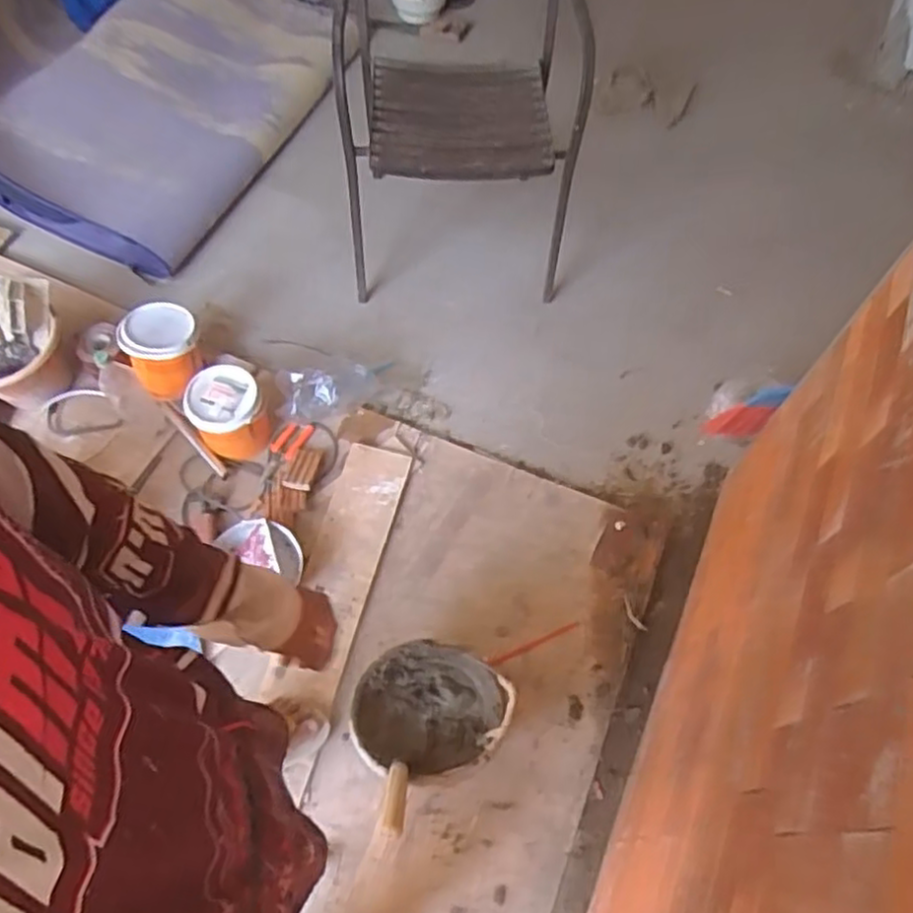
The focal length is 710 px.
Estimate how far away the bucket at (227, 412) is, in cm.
156.7
